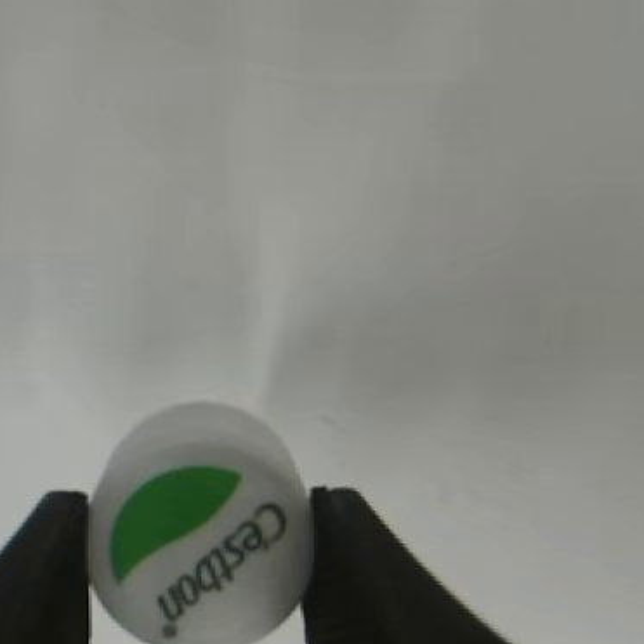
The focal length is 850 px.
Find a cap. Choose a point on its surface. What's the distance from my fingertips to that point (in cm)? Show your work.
Where the fingertips would meet: pixel (202, 556), depth ~ 12.1 cm
Cap: pixel (198, 523), depth ~ 10.2 cm
Forward = object depth - fingertip depth = 10.2 - 12.1 = -1.9 cm
Right of the fingertips ~ 0.0 cm
Down from the fingertips ~ -0.8 cm
Straight-line distance = sqrt(forward**2 + right**2 + down**2) = sqrt((-1.9)**2 + 0.0**2 + (-0.8)**2) = 2.1 cm
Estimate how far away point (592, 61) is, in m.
0.115
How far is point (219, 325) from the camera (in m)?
0.130
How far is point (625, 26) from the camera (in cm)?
11.3
